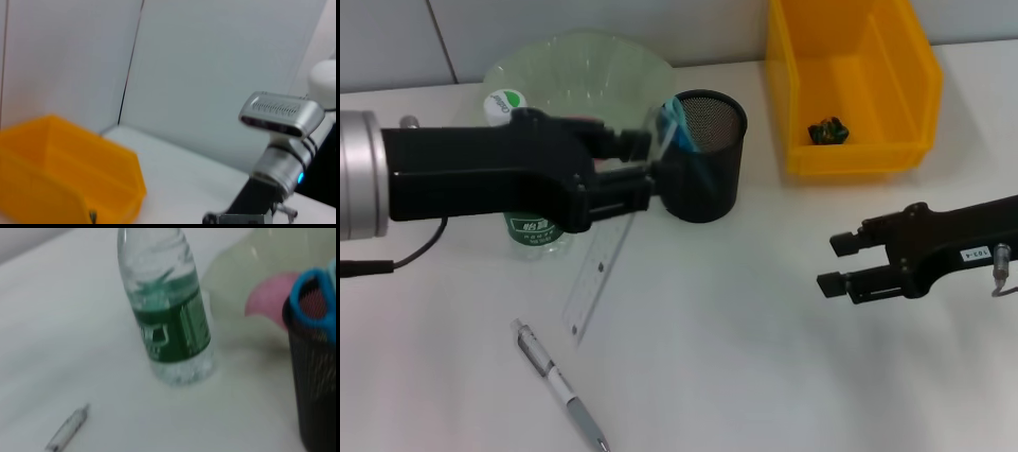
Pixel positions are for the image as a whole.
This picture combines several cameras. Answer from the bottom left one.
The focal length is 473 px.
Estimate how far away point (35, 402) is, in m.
0.476
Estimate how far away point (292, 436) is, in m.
0.348
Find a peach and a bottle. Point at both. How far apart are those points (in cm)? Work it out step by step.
Peach: at (269, 301), depth ≈ 39.5 cm
Bottle: at (170, 308), depth ≈ 37.5 cm
Difference across the image ≈ 8.4 cm
Depth difference = 39.5 − 37.5 = 2.0 cm
Straight-line distance = √(difference across the image² + depth difference²) = √(8.4² + 2.0²) = 8.6 cm
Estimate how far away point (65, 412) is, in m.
0.448
